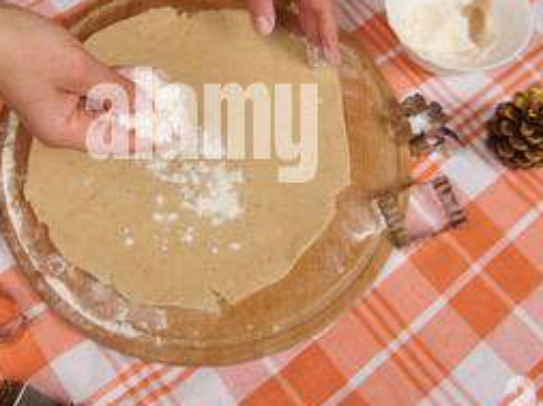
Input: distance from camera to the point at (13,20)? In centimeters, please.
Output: 68.6
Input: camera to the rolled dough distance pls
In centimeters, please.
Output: 74.7
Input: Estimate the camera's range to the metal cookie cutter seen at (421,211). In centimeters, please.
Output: 76.2
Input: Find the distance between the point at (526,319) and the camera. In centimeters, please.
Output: 73.9
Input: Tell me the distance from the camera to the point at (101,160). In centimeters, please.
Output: 76.4
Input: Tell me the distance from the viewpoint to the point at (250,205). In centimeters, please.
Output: 75.3
